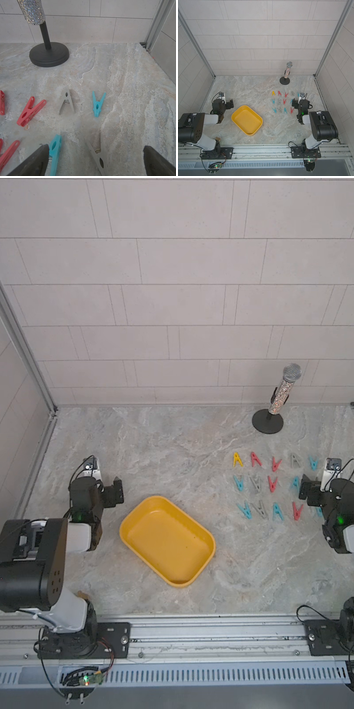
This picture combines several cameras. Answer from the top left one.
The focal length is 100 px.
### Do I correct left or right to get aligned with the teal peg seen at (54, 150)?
Left.

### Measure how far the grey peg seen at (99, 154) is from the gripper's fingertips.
Roughly 2.2 inches.

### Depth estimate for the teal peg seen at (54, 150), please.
Roughly 5.5 inches.

